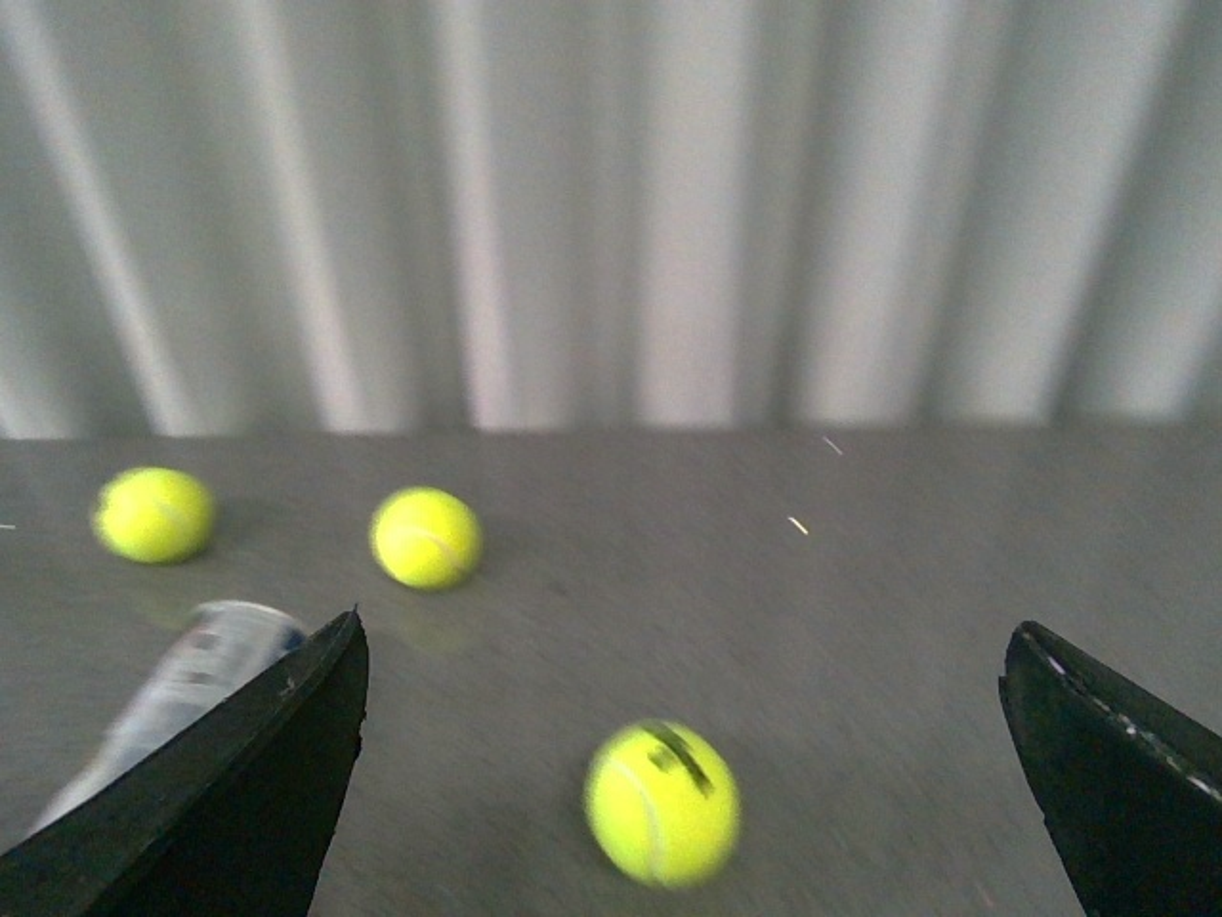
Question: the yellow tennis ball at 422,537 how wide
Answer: 7.4 cm

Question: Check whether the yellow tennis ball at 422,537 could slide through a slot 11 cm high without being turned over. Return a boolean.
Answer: True

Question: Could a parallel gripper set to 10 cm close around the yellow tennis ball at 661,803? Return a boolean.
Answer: True

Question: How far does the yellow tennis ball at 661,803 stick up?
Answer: 6.2 cm

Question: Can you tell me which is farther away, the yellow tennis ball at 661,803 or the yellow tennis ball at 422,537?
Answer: The yellow tennis ball at 422,537

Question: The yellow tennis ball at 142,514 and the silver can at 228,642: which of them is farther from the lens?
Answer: The yellow tennis ball

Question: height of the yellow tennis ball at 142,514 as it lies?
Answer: 6.3 cm

